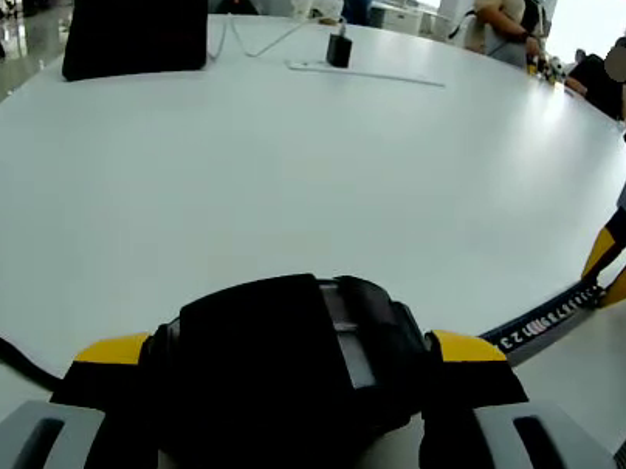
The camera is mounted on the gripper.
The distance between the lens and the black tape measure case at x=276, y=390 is 6.6 centimetres.
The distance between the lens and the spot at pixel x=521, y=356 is 16.4 centimetres.
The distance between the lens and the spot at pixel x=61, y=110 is 29.4 centimetres.
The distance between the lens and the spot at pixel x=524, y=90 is 75.8 centimetres.
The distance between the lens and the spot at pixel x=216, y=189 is 23.8 centimetres.
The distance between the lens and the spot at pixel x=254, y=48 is 54.5 centimetres.
